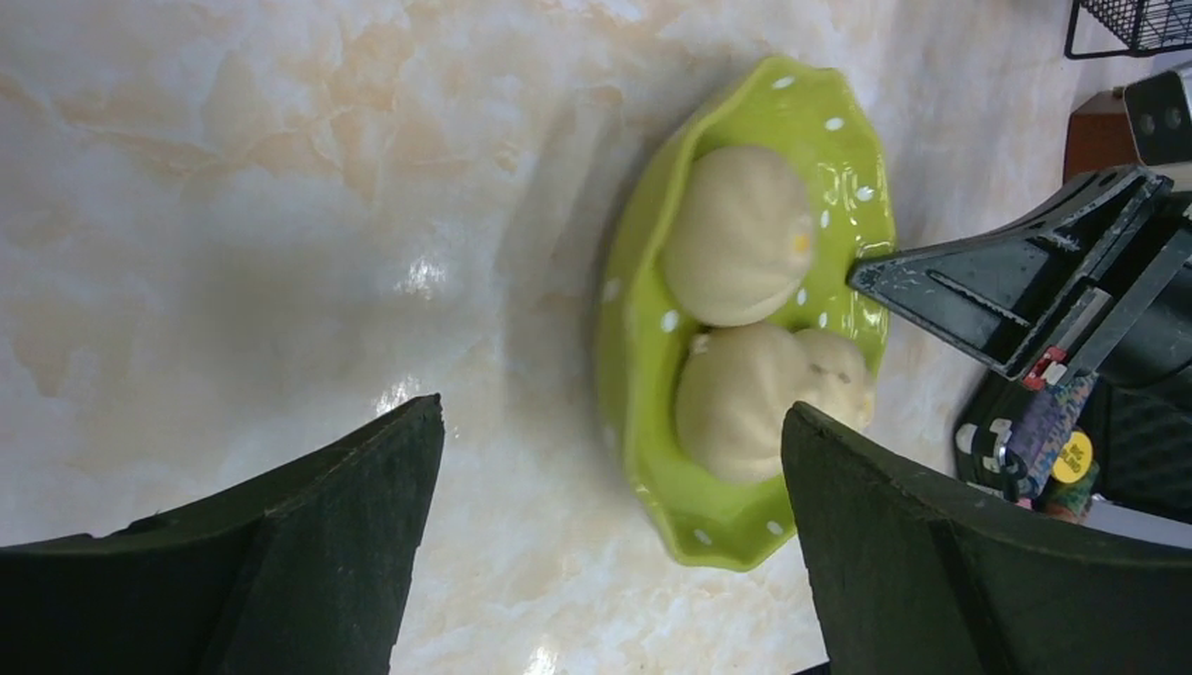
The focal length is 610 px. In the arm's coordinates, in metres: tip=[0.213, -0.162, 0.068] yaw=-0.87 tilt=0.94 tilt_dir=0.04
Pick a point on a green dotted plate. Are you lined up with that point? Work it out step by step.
Green dotted plate: at (787, 111)
Going straight down, the gripper lands at: (490, 374)
Error right in the image: about 0.116 m
Error up in the image: about 0.089 m
Image right, in the arm's axes = (cos(yaw), sin(yaw)) = (cos(-0.87), sin(-0.87)) = (0.645, -0.764)
Image up, in the arm's axes = (-sin(yaw), cos(yaw)) = (0.764, 0.645)
Move = error right * image right + error up * image up = 0.116 * (0.645, -0.764) + 0.089 * (0.764, 0.645) = (0.143, -0.031) m
Goal = tip + move = (0.213, -0.162) + (0.143, -0.031) = (0.356, -0.193) m
Length of the move = sqrt(0.143^2 + (-0.031)^2) = 0.146 m
Lined up (within 0.02 m)? 0.146 >= 0.02, so no
